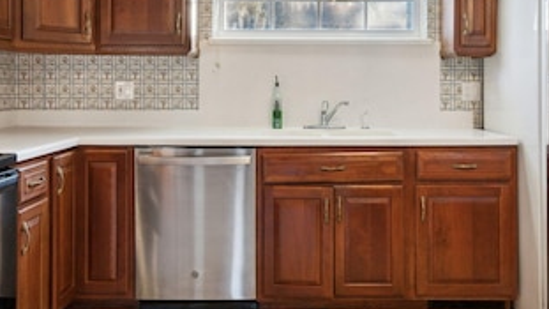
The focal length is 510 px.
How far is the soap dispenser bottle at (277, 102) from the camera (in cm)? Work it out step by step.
Opposite edges: (277, 75), (277, 129)
True span ≈ 34.2 cm
Span in the image = 129 - 75 = 54 px
Distance from the camera = focal length · true span / span in the image = 510 · 34.2 / 54 = 323.0 cm
